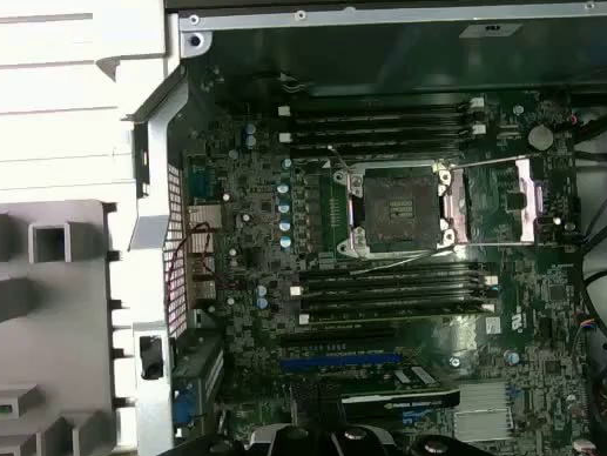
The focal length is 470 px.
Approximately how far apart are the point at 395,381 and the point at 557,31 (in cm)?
22.8

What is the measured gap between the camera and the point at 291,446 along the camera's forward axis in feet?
0.351

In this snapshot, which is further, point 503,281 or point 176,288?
point 503,281

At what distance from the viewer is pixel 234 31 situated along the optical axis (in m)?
0.216

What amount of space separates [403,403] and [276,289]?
123 millimetres

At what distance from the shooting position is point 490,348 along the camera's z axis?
37.1cm

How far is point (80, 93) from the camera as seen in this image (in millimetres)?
375

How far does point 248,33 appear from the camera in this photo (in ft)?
0.725

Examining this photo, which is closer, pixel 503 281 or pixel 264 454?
pixel 264 454

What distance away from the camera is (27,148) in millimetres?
372

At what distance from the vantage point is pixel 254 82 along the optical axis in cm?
31.8

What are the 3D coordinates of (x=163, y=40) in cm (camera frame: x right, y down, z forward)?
(-6.4, -8.6, 21.0)

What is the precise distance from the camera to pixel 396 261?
0.366m

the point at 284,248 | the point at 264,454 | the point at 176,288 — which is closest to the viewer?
the point at 264,454

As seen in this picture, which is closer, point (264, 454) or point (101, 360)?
point (264, 454)

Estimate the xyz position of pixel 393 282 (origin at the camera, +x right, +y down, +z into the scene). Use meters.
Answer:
(0.070, 0.042, 0.365)

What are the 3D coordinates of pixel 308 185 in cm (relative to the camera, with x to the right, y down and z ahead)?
(0.3, -3.3, 35.9)

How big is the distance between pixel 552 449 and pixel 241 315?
267 mm

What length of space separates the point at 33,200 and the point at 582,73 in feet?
1.430

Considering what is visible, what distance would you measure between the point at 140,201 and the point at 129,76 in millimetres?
59

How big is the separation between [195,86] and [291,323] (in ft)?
0.640

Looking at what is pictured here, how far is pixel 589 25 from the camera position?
235mm

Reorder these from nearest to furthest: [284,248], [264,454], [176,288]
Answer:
[264,454]
[176,288]
[284,248]
